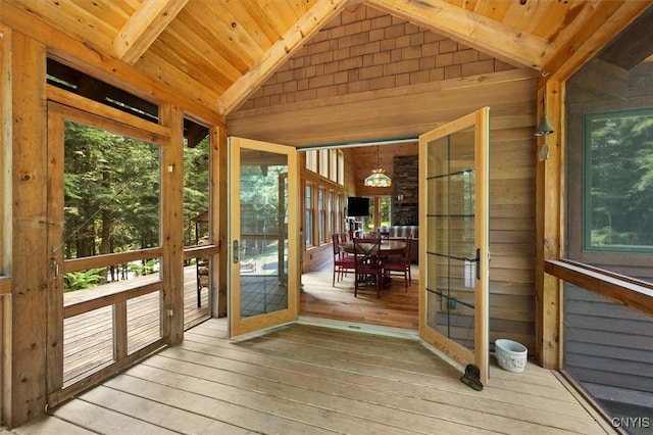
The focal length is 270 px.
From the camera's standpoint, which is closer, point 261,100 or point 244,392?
point 244,392

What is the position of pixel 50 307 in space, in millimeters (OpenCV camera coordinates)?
(-1934, 633, 1919)

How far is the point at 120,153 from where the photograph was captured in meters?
2.55

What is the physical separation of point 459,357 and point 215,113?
3799 millimetres

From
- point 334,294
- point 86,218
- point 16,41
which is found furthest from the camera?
point 334,294

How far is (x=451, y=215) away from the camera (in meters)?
2.65

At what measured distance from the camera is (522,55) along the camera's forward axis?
2.47 m

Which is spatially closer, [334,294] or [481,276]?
[481,276]

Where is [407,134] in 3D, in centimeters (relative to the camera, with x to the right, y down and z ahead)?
(88, -90, 297)

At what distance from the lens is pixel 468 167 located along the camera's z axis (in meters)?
2.43

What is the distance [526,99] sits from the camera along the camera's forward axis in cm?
257

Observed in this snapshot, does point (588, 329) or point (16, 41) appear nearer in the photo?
point (16, 41)

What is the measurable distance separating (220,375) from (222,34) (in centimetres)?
320

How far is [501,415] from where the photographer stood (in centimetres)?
183

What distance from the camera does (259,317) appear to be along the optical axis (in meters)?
3.17

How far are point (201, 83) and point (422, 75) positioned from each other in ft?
8.13

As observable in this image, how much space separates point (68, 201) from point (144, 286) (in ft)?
3.17

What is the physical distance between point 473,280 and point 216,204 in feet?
9.97

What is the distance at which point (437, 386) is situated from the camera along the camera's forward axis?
84.7 inches

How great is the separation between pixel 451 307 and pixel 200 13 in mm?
3614

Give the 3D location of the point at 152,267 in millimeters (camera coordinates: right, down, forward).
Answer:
(-1741, 495, 2740)

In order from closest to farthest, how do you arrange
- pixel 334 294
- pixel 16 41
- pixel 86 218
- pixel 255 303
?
pixel 16 41 → pixel 86 218 → pixel 255 303 → pixel 334 294

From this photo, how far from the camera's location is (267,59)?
3213 mm
